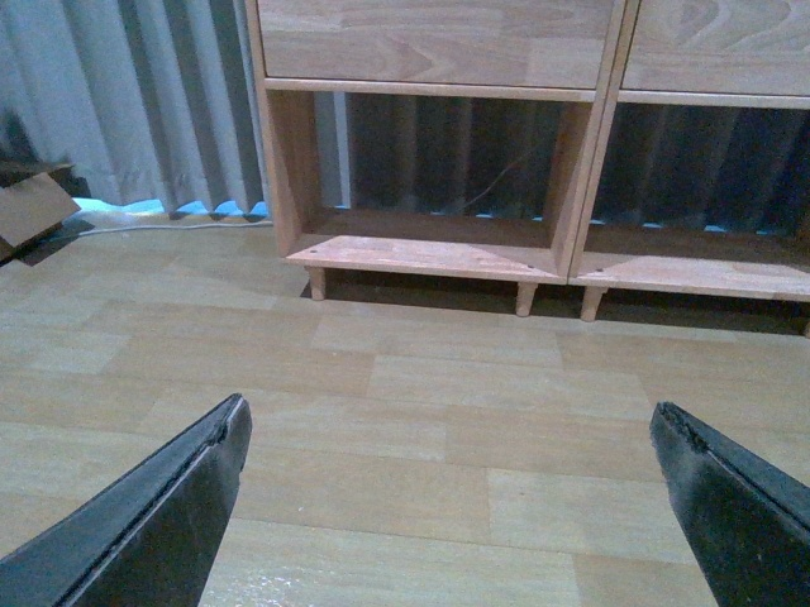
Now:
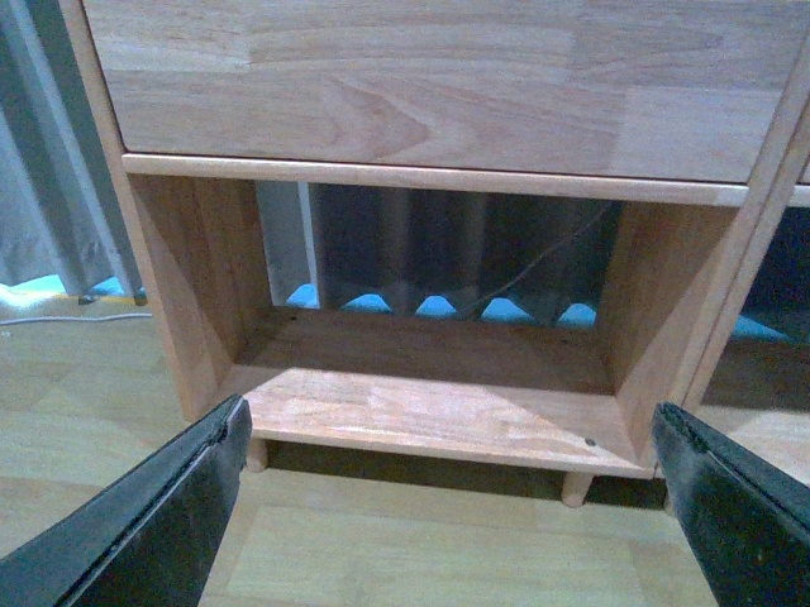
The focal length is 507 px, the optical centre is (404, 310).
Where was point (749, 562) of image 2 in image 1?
on the gripper
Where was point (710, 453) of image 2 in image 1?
on the gripper
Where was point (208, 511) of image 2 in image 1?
on the gripper
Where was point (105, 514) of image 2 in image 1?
on the gripper
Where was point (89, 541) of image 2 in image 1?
on the gripper
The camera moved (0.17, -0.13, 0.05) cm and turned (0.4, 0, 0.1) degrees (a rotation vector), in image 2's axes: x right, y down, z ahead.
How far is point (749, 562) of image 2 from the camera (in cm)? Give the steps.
Same point in image 1: it moves with the camera, so can't triangulate
Depth by eye ≈ 7.7 cm
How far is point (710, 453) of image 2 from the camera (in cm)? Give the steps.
Same point in image 1: it moves with the camera, so can't triangulate
Depth by eye ≈ 8.4 cm
